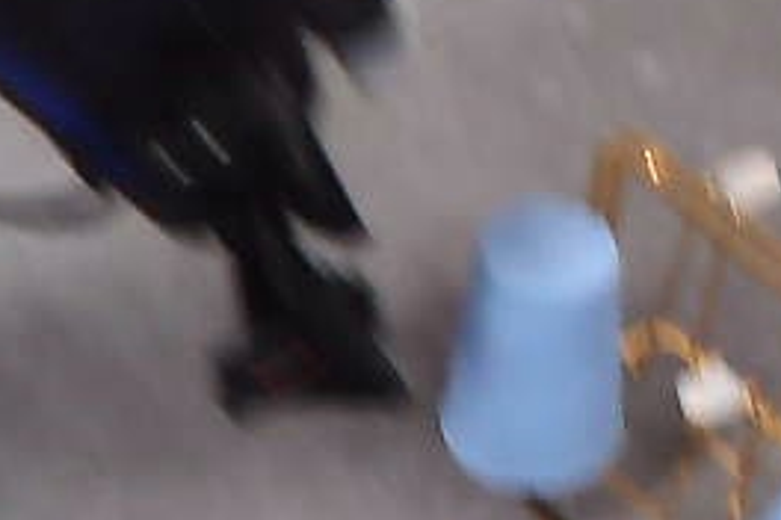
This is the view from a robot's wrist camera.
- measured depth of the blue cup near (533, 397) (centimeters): 52.9
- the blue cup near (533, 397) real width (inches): 2.5
